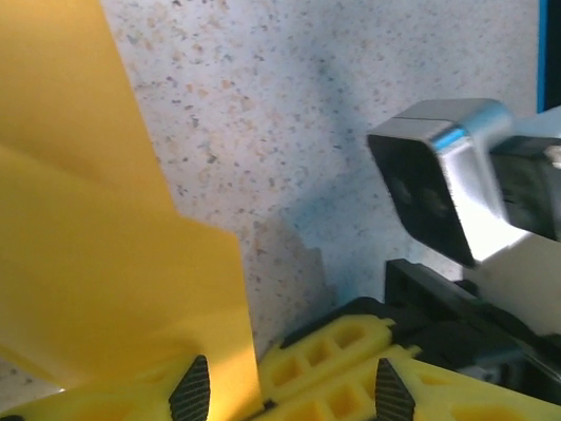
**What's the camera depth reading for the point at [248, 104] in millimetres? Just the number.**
133

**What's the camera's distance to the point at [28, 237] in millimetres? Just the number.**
83

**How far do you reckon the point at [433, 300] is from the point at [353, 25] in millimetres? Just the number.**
116

